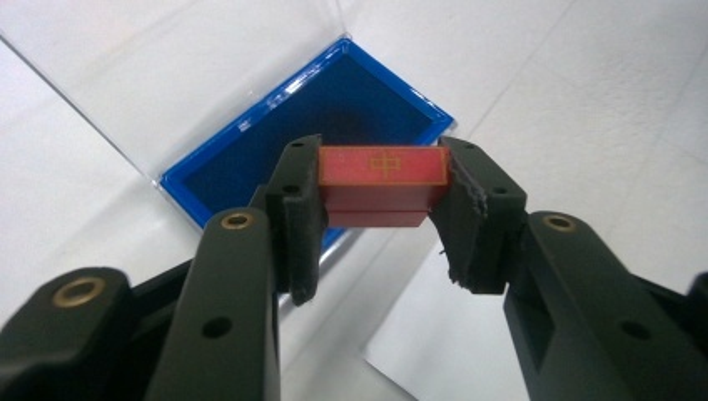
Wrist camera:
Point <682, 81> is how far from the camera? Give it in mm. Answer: 241 mm.
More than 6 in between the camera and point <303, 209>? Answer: No.
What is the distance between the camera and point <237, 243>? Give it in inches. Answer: 2.6 in.
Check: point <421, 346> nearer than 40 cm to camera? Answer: Yes.
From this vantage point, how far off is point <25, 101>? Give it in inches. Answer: 8.0 in.
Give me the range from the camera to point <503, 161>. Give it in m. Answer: 0.207 m.
